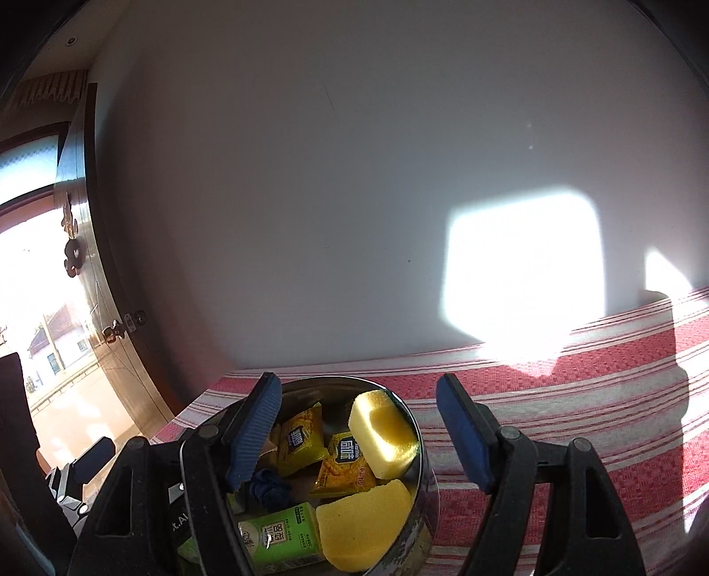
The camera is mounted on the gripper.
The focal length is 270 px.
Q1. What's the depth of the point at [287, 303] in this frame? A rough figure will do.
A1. Its depth is about 0.49 m.

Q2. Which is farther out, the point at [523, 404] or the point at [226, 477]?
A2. The point at [523, 404] is the more distant one.

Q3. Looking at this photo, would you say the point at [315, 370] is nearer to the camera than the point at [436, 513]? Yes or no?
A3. No

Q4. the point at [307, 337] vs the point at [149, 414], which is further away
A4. That would be the point at [149, 414].

